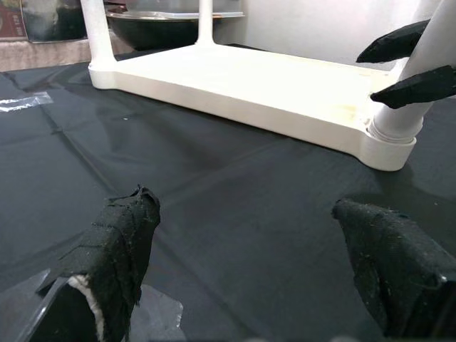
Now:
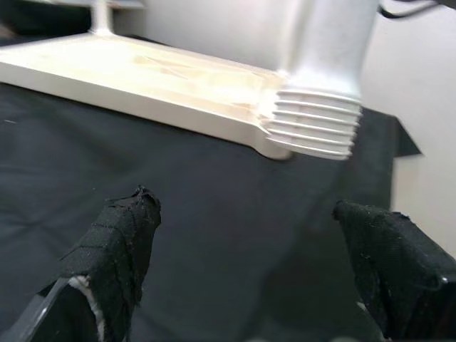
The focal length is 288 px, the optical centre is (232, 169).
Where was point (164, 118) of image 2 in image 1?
[255, 121]
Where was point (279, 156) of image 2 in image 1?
[385, 165]
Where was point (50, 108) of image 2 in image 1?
[153, 110]
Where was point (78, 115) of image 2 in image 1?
[175, 117]
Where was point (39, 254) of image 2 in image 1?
hidden
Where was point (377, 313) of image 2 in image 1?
on the gripper
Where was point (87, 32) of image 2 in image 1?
[194, 44]
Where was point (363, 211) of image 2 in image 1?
on the gripper
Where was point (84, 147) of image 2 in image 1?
[177, 147]
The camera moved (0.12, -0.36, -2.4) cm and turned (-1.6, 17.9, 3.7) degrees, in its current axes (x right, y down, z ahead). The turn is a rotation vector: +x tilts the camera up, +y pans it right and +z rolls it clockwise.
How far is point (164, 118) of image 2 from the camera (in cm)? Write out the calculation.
Match in image 1: (255, 121)
Lens distortion: small
Without the rotation = (255, 121) rotated by (1.6, -17.9, -3.7) degrees = (160, 113)
Disparity in y = 113 − 118 = -5 px, too small to triangulate
Depth ≈ 40.7 cm
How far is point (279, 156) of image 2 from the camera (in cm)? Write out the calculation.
Match in image 1: (385, 165)
Lens distortion: small
Without the rotation = (385, 165) rotated by (1.6, -17.9, -3.7) degrees = (283, 152)
Disparity in x = 283 − 279 = 4 px, too small to triangulate
Depth ≈ 37.7 cm
